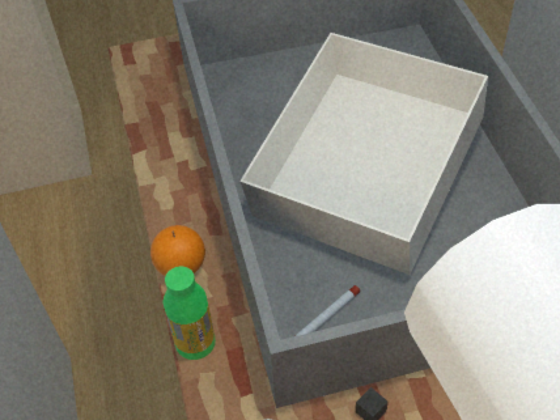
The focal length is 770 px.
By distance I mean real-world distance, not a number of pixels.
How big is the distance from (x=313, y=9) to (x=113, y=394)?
3.557 feet

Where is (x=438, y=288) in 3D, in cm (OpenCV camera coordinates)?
(7.5, 3.7, 35.9)

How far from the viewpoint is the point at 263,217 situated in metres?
0.99

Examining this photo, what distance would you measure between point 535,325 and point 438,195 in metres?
0.61

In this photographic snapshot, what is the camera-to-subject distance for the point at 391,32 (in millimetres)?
1241

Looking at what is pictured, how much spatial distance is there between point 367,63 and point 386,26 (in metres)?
0.22

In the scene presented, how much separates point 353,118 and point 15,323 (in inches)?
29.86

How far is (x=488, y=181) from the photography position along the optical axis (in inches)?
40.54

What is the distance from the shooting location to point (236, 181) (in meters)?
1.05

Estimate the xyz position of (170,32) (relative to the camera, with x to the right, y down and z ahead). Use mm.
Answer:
(-381, -621, 2708)

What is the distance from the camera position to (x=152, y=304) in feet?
6.53

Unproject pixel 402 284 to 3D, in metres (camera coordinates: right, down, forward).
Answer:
(0.149, 0.091, 0.929)

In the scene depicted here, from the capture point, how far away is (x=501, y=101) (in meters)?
1.01

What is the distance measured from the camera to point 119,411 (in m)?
1.80

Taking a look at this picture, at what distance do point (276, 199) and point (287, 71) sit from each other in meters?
0.34

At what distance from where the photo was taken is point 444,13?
1142mm

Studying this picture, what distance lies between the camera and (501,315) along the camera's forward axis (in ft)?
1.09
